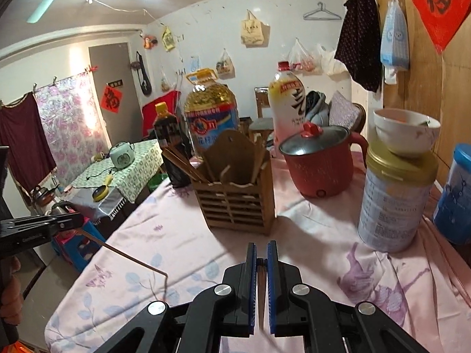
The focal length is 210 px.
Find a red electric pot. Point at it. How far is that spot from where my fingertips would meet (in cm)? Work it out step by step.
Where the fingertips would meet: at (264, 253), depth ≈ 12.9 cm
Red electric pot: at (319, 160), depth ≈ 41.3 cm
Forward = object depth - fingertip depth = 41.3 - 12.9 = 28.4 cm
Right of the fingertips ≈ 11.2 cm
Down from the fingertips ≈ -10.7 cm
Total distance = √(forward² + right² + down²) = √(28.4² + 11.2² + (-10.7)²) = 32.3 cm
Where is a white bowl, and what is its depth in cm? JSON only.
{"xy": [405, 131], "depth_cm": 22.9}
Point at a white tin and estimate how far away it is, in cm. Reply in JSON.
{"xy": [392, 198], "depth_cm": 27.9}
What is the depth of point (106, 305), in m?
0.283
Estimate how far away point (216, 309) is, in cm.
6.8
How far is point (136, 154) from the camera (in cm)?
171.3
